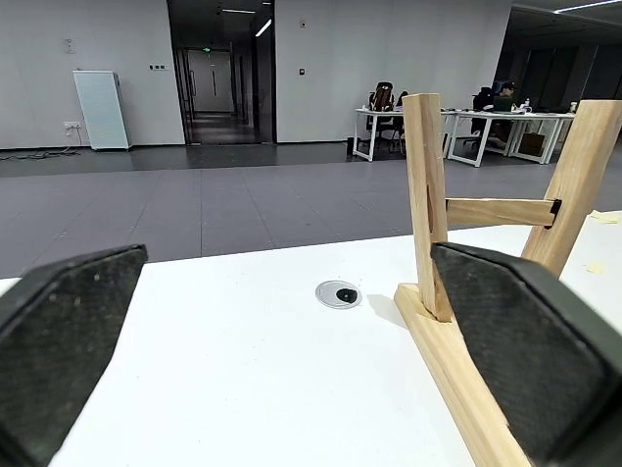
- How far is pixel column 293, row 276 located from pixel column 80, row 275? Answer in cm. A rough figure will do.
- It comes to 38 centimeters.
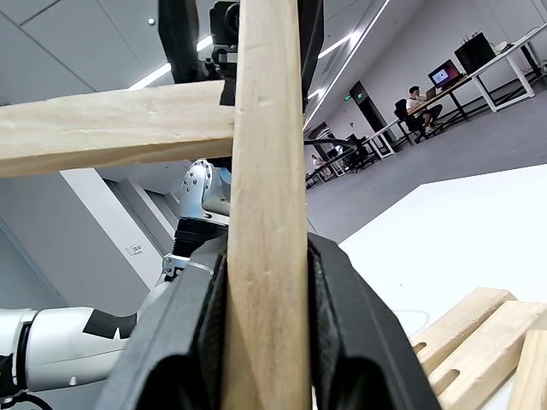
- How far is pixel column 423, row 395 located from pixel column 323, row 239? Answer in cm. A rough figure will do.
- It comes to 5 centimeters.
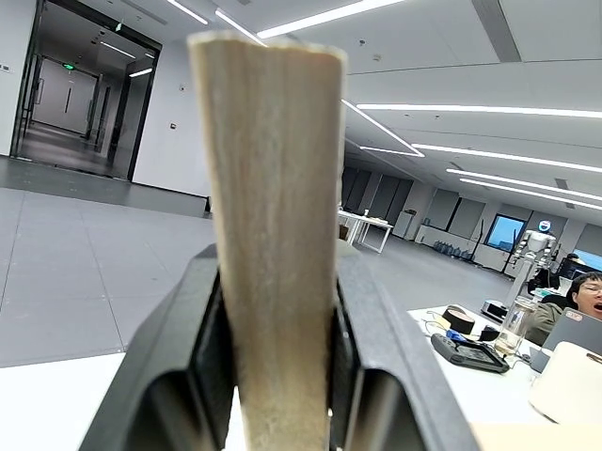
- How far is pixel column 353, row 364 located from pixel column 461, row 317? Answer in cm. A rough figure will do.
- It comes to 108 centimeters.
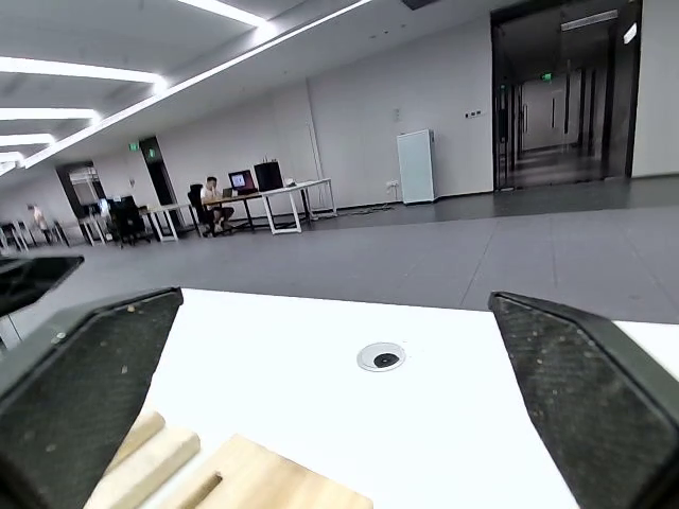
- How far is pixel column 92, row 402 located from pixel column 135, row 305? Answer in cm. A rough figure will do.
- It comes to 2 centimeters.
